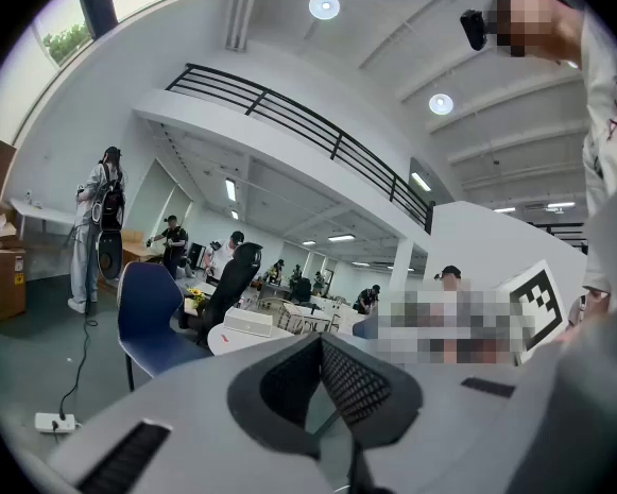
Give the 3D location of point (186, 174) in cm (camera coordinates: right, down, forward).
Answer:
(-342.3, -204.3, 376.3)

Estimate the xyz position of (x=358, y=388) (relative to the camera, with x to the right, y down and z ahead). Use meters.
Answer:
(0.024, 0.070, 0.060)

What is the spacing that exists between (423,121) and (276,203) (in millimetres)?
5142

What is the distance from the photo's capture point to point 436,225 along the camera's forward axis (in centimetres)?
334.3

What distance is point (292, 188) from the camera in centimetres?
325.8

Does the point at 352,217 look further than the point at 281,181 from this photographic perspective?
Yes

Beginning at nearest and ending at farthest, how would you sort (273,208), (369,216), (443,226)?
1. (369,216)
2. (443,226)
3. (273,208)

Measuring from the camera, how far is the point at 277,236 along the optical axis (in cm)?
639.4

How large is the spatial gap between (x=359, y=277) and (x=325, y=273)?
1.238 metres

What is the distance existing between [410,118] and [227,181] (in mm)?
5073

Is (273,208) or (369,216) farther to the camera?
(273,208)

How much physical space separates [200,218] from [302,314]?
5415 millimetres

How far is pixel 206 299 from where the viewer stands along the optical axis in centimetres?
135.6

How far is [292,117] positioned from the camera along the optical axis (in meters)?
2.311

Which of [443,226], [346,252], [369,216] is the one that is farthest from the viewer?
[346,252]

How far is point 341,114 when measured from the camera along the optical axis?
2.779 m

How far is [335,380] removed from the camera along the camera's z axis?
7.5 cm

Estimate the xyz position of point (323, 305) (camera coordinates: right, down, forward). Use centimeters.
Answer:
(48.4, 195.5, 512.3)

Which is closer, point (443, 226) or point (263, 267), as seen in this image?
point (443, 226)

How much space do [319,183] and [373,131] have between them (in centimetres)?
231.7

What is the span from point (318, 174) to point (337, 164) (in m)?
0.424

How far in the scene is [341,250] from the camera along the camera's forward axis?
5.481 metres

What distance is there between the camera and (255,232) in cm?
609.2
